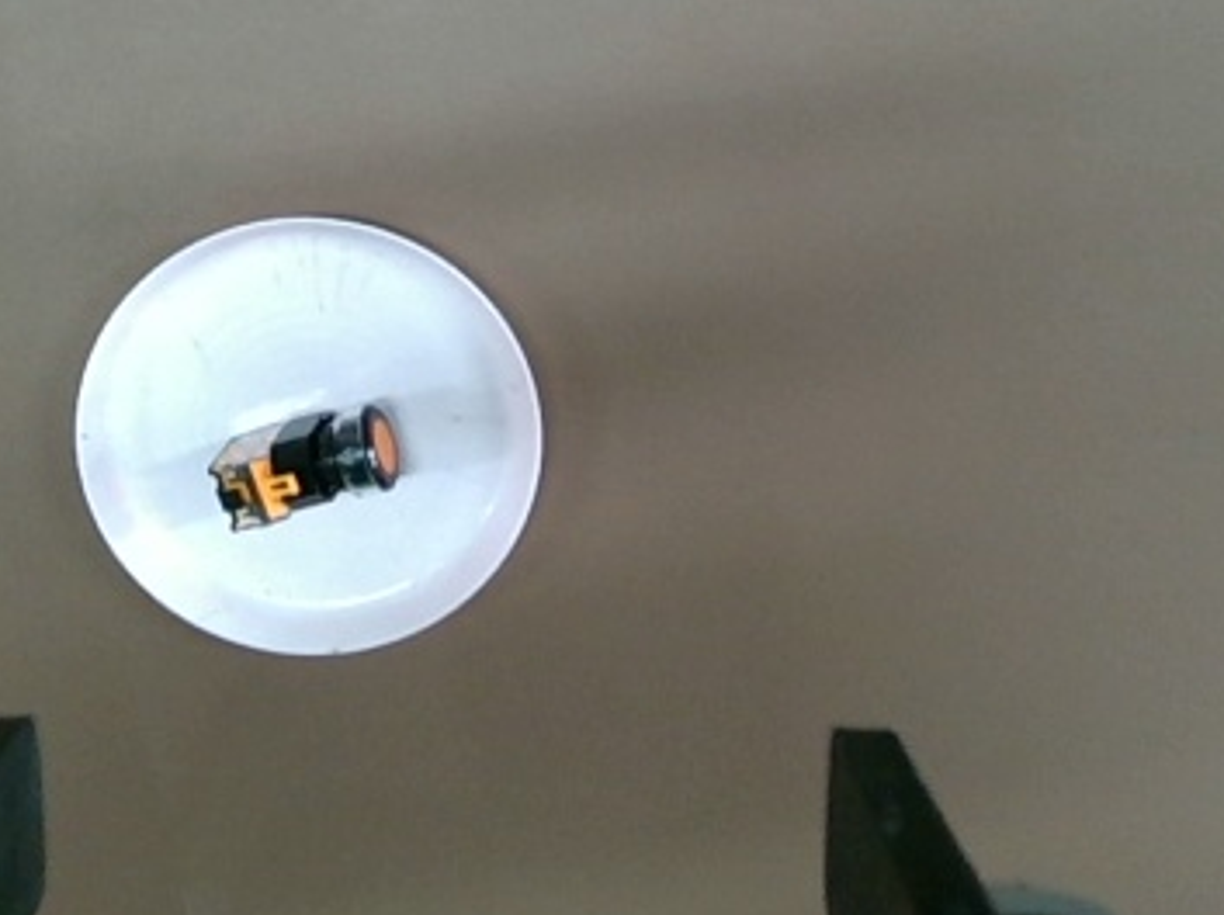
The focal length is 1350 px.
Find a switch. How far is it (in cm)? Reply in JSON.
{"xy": [310, 462], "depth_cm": 51.8}
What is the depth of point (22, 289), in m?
0.536
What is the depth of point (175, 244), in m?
0.535
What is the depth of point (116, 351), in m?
0.531
